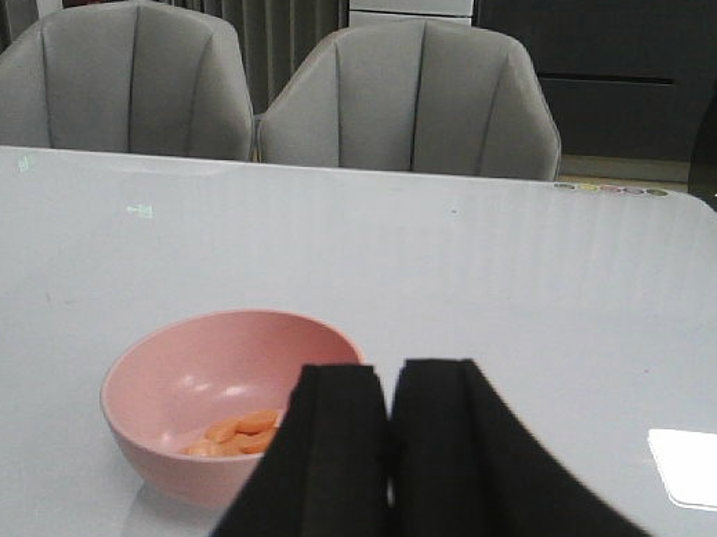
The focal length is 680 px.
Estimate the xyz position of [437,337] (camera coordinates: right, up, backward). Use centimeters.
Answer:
(6.0, -5.2, -51.6)

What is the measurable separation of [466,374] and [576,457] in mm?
326

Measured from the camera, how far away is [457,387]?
0.11 metres

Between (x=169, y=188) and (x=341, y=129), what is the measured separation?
0.41 meters

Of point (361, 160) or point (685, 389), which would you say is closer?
point (685, 389)

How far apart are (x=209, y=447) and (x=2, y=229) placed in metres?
0.43

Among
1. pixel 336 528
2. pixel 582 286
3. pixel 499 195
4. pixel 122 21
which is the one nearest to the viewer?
pixel 336 528

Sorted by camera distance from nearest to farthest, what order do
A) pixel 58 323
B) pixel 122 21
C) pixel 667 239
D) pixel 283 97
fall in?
pixel 58 323 < pixel 667 239 < pixel 283 97 < pixel 122 21

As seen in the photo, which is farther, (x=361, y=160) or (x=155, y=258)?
(x=361, y=160)

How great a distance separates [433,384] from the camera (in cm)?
10.8

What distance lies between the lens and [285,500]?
76 mm

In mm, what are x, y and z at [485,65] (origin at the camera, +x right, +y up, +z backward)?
(207, 331, -1090)

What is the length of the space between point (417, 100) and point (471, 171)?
6.19 inches

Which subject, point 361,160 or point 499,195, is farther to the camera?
point 361,160

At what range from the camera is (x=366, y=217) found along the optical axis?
2.418ft

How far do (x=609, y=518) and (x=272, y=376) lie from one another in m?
0.36

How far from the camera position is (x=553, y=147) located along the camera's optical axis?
3.275 ft

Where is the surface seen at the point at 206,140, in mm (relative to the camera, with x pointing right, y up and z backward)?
(-251, 212, -1121)

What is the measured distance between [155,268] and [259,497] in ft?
1.84

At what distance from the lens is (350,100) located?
113.3 cm

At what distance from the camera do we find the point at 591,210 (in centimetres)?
77.3

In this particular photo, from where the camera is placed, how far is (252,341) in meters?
0.41

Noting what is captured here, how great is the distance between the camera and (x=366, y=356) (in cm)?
48.7
